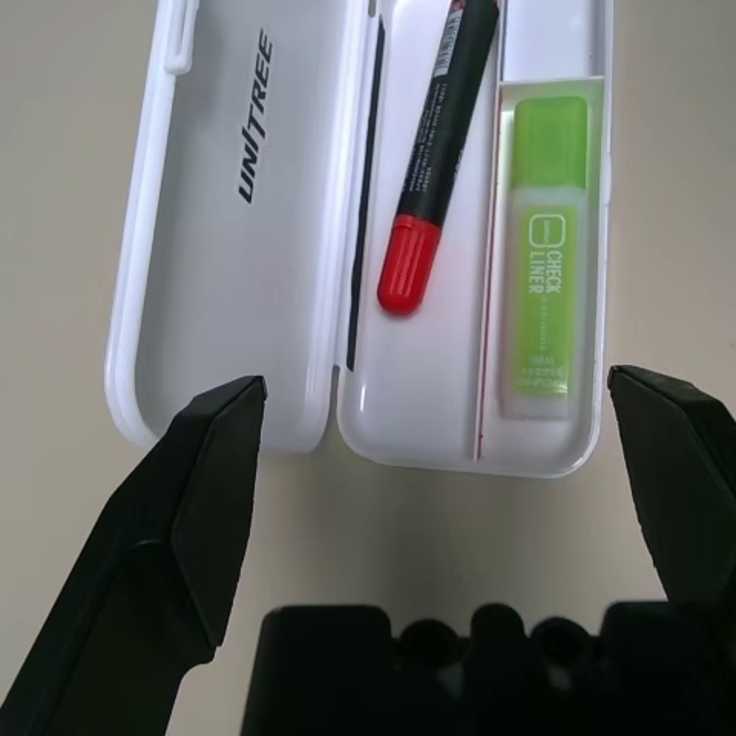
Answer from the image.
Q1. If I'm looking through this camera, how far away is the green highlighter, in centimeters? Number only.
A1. 20.4

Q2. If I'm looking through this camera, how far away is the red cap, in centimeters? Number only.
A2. 20.9

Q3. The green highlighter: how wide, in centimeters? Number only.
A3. 2.5

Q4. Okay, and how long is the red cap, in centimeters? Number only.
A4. 3.3

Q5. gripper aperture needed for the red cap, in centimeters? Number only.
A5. 1.6

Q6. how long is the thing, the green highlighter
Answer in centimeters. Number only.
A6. 11.3

